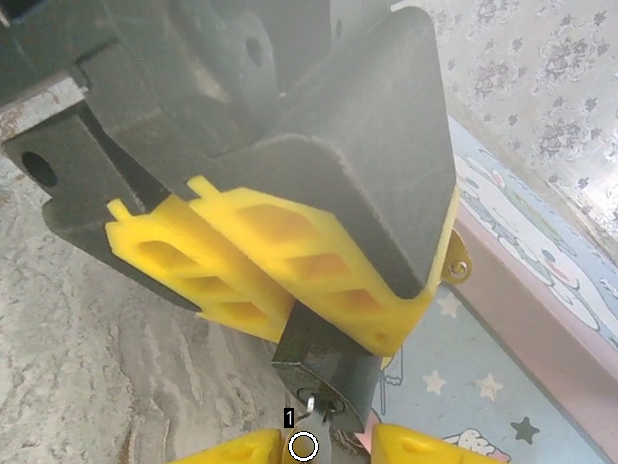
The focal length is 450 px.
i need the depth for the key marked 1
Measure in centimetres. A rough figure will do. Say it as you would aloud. nine centimetres
